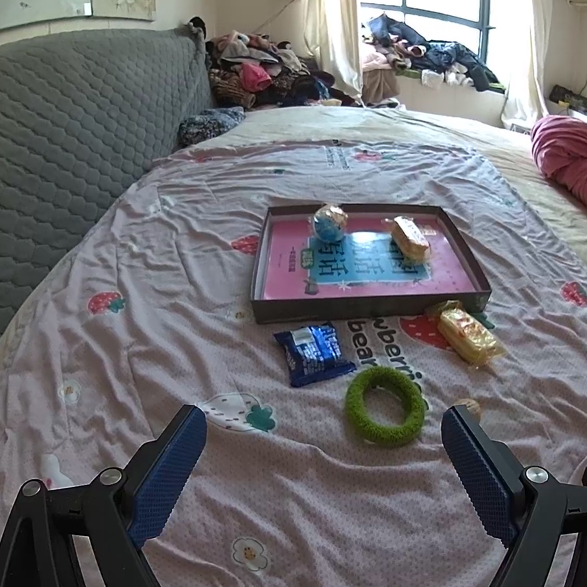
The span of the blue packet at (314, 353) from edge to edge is 58 mm.
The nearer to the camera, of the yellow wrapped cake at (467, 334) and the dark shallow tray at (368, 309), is the yellow wrapped cake.
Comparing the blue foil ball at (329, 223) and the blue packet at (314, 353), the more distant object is the blue foil ball.
